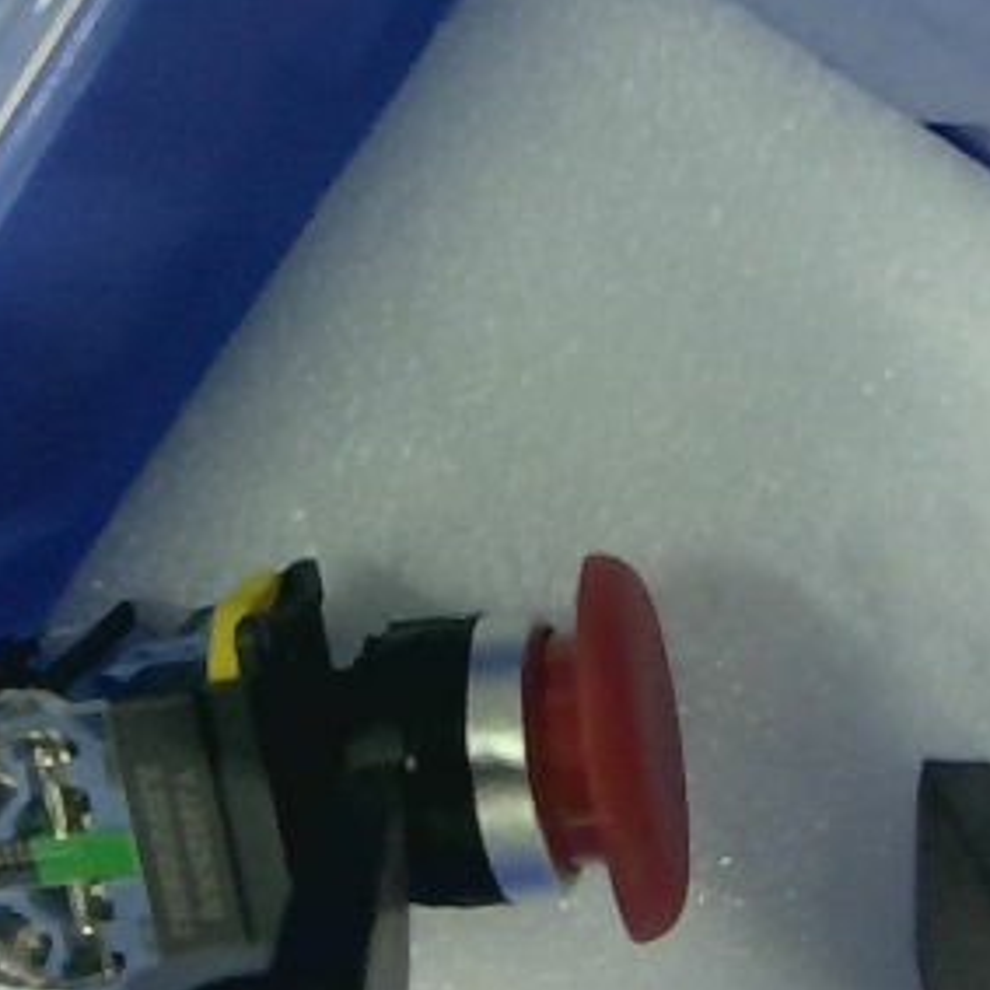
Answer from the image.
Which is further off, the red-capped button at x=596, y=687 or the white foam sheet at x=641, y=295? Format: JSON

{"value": "white foam sheet"}

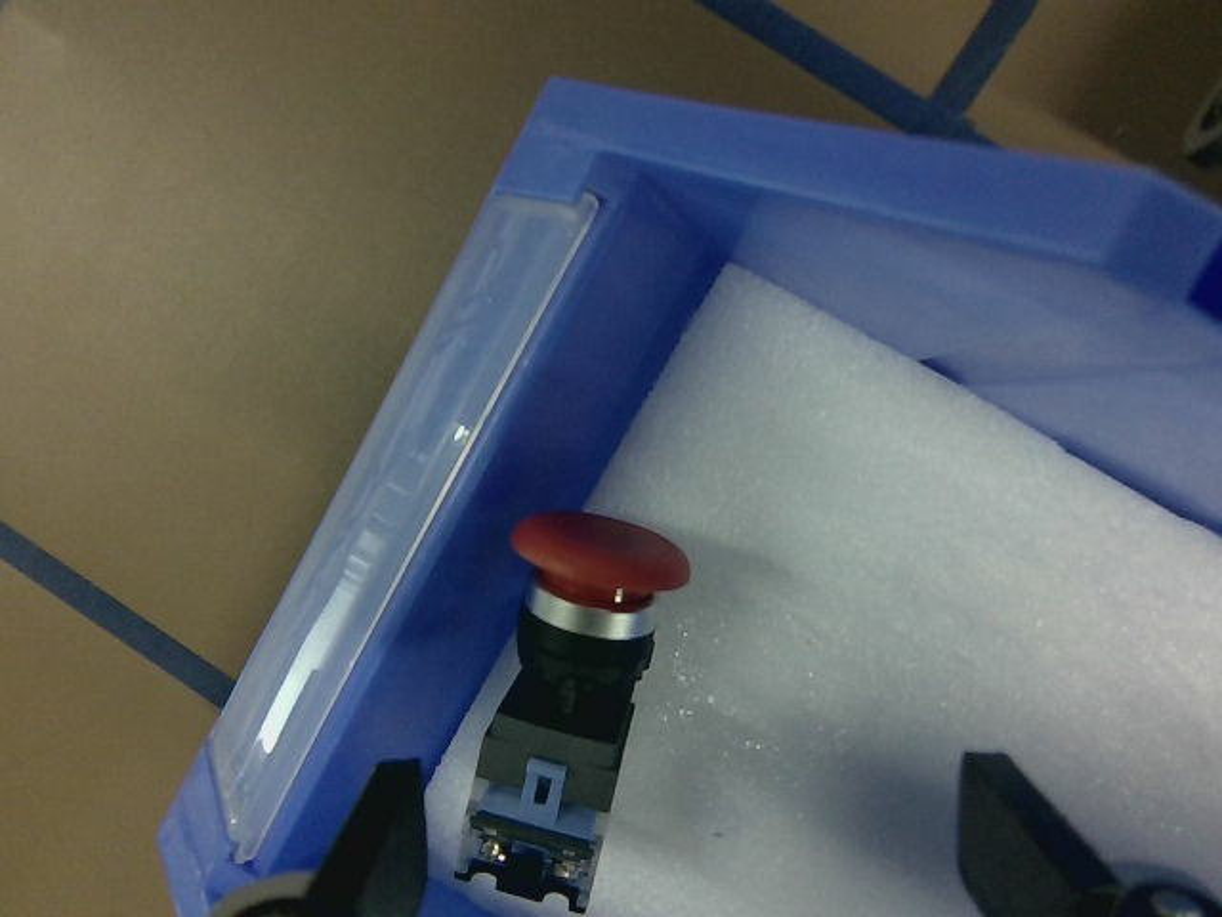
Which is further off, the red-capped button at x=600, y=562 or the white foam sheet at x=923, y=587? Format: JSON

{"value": "white foam sheet"}

